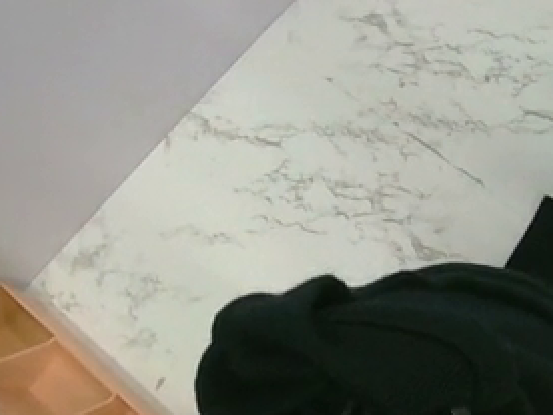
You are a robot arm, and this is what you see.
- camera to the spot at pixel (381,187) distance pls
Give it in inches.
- Approximately 26.2 in.
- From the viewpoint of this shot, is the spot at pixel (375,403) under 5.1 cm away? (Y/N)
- N
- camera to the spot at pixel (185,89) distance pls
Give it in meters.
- About 0.751 m from the camera.
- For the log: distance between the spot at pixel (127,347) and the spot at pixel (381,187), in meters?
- It comes to 0.256 m.
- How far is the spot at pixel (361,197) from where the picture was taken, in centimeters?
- Approximately 66.8 cm.
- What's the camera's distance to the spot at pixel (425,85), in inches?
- That's 27.2 in.
